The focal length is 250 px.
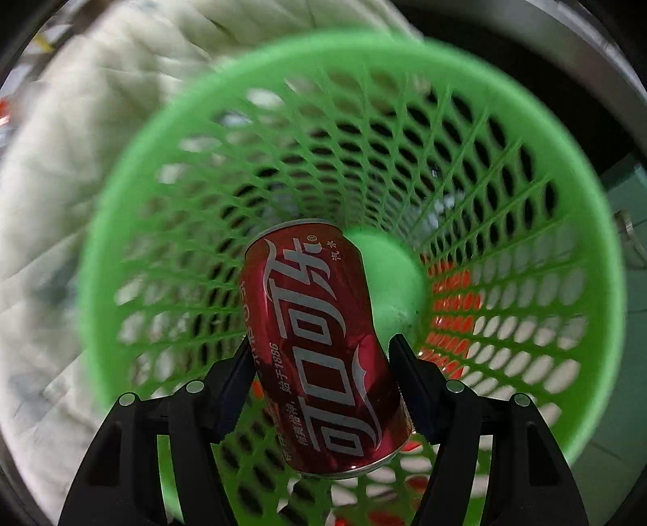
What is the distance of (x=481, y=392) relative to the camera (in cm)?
12.9

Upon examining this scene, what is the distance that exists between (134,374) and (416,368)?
0.436ft

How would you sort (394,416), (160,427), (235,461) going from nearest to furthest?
(160,427) < (394,416) < (235,461)

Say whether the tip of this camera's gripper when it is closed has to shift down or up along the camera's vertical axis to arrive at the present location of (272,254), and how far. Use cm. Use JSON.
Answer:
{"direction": "up", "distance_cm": 4.4}

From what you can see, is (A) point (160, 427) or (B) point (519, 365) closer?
(A) point (160, 427)

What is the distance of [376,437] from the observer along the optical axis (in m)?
0.074

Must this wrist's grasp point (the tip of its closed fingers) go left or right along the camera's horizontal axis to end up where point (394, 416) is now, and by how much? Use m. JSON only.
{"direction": "right", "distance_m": 0.027}

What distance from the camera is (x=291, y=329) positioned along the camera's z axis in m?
0.084

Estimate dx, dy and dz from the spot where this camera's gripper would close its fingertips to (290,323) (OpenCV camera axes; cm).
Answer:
(-1.2, -2.0, -4.5)

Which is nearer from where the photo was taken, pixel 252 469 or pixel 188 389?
pixel 188 389

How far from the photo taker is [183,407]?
60 mm

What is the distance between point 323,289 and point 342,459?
0.063 metres

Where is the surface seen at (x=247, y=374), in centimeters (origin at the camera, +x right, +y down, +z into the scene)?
(-3.1, 4.1, 9.5)

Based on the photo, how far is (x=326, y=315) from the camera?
3.39 inches

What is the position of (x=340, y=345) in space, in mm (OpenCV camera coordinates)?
(6, 24, 83)

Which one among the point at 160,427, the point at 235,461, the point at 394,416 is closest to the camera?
the point at 160,427

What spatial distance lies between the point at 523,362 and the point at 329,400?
0.120 meters

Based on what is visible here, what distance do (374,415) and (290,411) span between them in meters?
0.030

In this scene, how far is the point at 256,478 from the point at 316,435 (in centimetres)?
7.0

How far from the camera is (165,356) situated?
4.71 inches

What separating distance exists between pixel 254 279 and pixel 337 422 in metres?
0.060

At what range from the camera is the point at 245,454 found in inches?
4.45

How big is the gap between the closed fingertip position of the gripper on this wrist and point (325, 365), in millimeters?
50

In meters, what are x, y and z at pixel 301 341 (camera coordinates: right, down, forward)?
(-0.007, 0.022, 0.082)

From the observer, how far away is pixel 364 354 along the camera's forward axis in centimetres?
8.6

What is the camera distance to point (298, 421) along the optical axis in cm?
7.6

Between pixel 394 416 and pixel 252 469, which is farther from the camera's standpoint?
pixel 252 469
